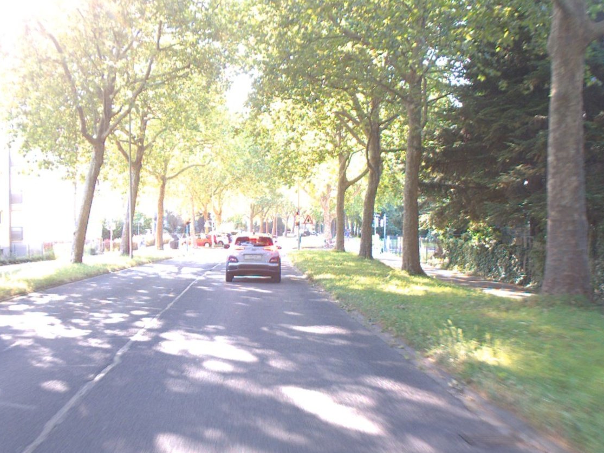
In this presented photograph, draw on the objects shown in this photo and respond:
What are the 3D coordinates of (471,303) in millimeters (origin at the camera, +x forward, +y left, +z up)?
(16376, -3137, -1367)

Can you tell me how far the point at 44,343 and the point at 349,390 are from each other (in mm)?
5200

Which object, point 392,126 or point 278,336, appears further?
point 392,126

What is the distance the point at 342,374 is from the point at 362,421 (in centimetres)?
232

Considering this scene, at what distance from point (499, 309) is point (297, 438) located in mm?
9282

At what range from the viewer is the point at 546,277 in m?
16.7

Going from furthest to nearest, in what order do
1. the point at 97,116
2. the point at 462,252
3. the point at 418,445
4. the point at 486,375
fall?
the point at 462,252
the point at 97,116
the point at 486,375
the point at 418,445

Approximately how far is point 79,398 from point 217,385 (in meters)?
1.40

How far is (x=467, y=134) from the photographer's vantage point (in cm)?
3672

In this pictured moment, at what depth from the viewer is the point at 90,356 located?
10.7 metres

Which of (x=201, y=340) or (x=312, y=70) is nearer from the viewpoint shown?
(x=201, y=340)

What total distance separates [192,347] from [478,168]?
69.2 ft

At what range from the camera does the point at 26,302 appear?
60.3ft

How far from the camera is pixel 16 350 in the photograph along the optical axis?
11.1 m

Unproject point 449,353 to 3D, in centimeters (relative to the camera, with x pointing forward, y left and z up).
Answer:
(1035, -173, -142)

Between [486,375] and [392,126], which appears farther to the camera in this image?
[392,126]

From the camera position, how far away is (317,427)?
6930 mm

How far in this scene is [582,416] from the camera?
683 centimetres

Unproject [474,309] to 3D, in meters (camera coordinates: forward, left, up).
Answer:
(15.50, -3.02, -1.38)

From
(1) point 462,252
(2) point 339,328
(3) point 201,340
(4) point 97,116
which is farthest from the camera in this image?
(1) point 462,252

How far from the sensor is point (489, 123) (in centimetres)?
3064

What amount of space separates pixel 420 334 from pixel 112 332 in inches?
183

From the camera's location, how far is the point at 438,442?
655 cm
